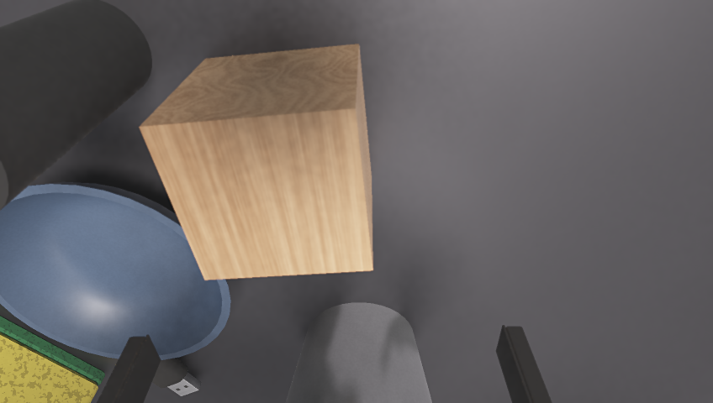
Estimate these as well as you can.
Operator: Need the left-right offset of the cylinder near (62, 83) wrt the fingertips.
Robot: 2.1 in to the left.
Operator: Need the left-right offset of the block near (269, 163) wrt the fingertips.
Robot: 0.4 in to the left.
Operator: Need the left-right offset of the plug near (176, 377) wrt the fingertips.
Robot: 3.0 in to the left.
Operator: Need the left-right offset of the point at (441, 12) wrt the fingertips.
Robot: 1.2 in to the right.
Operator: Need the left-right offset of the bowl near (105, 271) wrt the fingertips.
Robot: 3.6 in to the left.
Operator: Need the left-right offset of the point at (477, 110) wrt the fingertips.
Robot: 1.8 in to the right.
